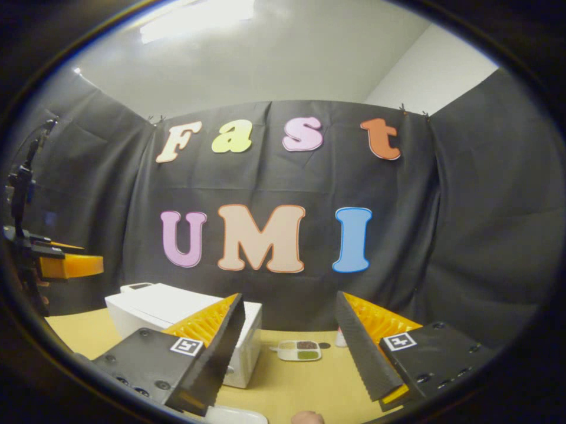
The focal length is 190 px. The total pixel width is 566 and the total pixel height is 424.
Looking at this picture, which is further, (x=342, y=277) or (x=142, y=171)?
(x=142, y=171)

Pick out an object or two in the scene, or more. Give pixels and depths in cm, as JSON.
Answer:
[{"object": "microwave", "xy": [156, 309], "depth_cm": 36.1}, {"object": "small white food tray", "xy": [299, 350], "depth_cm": 51.5}]

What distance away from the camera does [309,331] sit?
2.218ft

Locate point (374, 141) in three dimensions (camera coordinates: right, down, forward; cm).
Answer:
(41.6, -37.3, 74.0)

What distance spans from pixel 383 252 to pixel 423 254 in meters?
0.201

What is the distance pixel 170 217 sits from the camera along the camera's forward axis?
31.10 inches

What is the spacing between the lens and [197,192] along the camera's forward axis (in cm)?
80.4

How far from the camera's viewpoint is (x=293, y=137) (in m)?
0.806

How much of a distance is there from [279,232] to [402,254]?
0.530 meters

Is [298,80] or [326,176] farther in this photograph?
[298,80]

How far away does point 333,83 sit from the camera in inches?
60.11

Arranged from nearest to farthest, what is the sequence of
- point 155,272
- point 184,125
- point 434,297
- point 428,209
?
point 434,297
point 428,209
point 155,272
point 184,125

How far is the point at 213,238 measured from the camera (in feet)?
2.523

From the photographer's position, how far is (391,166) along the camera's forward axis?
71.7 cm

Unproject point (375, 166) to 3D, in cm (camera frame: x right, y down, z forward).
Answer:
(40.0, -22.7, 72.7)

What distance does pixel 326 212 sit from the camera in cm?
73.4

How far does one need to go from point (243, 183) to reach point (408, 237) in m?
0.748

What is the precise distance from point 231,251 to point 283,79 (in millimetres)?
1919
